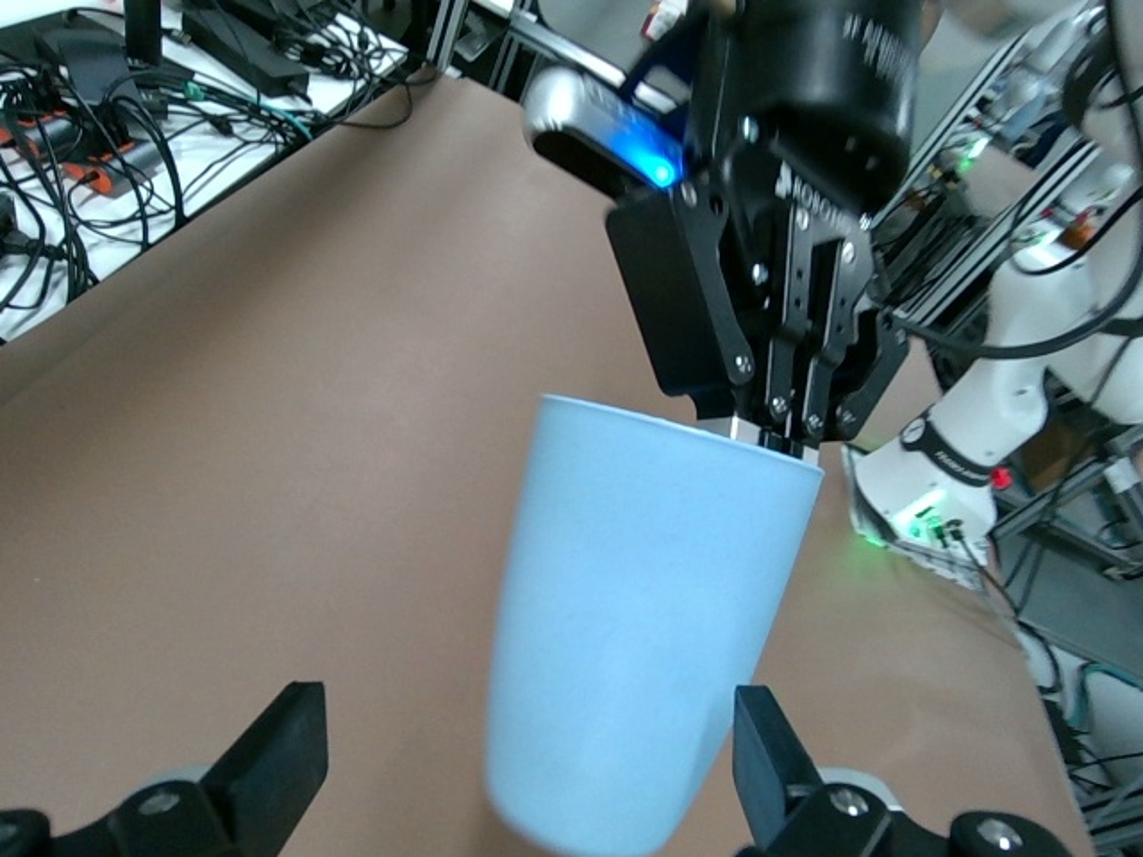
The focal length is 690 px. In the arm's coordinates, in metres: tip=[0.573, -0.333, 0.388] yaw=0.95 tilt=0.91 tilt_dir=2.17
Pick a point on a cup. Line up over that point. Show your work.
Cup: pixel (661, 531)
Going straight down, the gripper lands at: (533, 697)
Error right in the picture: about 0.012 m
Error up in the picture: about 0.021 m
Picture right, in the arm's axes = (cos(yaw), sin(yaw)) = (cos(0.95), sin(0.95)) = (0.582, 0.813)
Picture up, in the arm's axes = (-sin(yaw), cos(yaw)) = (-0.813, 0.582)
Move = error right * picture right + error up * picture up = 0.012 * (0.582, 0.813) + 0.021 * (-0.813, 0.582) = (-0.010, 0.022) m
Target = tip + move = (0.573, -0.333) + (-0.010, 0.022) = (0.563, -0.311) m
Distance to move = sqrt((-0.010)^2 + 0.022^2) = 0.024 m
Lined up to begin with (within 0.02 m)? 0.024 >= 0.02, so no
